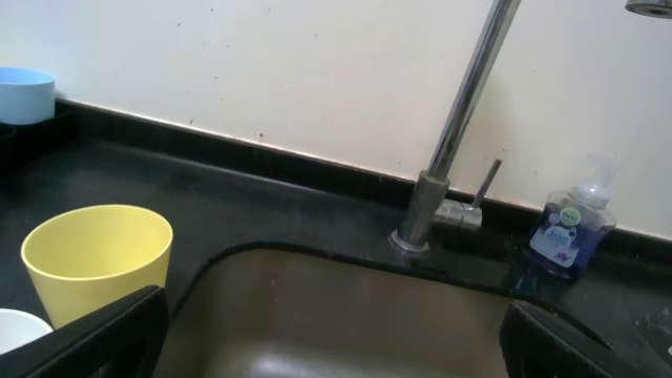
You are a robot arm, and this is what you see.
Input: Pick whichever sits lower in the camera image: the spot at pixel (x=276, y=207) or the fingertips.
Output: the fingertips
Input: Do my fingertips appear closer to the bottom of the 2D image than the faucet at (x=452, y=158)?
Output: yes
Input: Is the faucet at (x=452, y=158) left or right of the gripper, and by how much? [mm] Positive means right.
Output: 115
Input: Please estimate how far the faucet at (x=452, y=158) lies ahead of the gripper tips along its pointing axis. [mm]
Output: 295
